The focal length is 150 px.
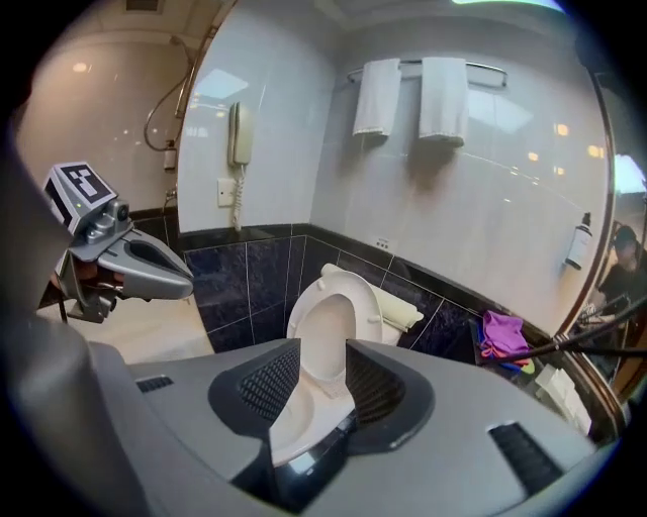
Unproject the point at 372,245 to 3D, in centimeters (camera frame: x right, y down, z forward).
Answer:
(19.2, -7.3, 58.7)

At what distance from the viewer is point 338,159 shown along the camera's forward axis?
0.59 metres

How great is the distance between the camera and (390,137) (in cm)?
43.3

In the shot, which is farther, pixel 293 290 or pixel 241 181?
pixel 293 290

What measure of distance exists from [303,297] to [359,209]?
412 mm

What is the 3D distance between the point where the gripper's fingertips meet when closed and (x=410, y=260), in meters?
0.51

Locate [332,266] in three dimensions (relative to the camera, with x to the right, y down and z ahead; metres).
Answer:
(0.036, 0.009, 0.688)

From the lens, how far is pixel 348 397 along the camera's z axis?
0.48 m

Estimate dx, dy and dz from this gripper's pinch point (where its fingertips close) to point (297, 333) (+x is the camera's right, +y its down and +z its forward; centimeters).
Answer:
(-10.3, 23.7, 49.2)

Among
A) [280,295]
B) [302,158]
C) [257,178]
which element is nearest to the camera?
[257,178]

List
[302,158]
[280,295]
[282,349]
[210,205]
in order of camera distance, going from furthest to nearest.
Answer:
[280,295]
[302,158]
[210,205]
[282,349]

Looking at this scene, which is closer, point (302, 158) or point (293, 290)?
point (302, 158)

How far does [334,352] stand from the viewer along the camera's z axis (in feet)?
1.65

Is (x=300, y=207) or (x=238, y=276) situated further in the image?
(x=300, y=207)

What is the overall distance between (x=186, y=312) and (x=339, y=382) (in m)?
0.88

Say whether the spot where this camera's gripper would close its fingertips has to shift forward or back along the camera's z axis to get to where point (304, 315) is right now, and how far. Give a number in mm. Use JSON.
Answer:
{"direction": "forward", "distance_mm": 464}

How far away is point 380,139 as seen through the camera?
0.46m

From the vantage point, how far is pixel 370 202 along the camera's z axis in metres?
0.55

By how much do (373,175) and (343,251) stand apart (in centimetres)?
34.4

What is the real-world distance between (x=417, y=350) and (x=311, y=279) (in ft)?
2.07

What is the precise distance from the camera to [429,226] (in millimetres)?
437

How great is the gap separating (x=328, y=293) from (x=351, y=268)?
0.22m

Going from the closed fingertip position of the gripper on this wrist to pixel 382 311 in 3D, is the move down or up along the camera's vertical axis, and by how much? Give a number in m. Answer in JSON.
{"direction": "down", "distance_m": 0.113}

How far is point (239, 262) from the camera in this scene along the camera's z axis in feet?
1.89

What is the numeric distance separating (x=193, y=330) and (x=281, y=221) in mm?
695

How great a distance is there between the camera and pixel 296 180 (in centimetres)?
61.9

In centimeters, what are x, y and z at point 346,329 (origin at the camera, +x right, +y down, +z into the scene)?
(7.2, 21.5, 47.4)
